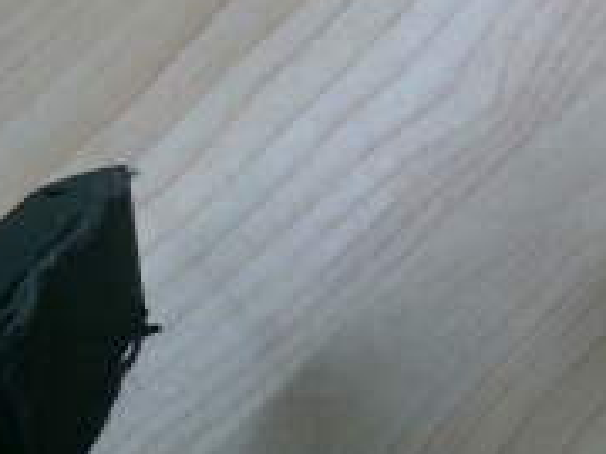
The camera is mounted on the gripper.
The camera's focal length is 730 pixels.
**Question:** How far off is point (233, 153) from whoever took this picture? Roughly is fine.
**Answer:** 6 inches

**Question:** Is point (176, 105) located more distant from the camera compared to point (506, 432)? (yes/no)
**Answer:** yes

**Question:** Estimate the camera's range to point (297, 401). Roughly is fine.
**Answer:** 5 inches

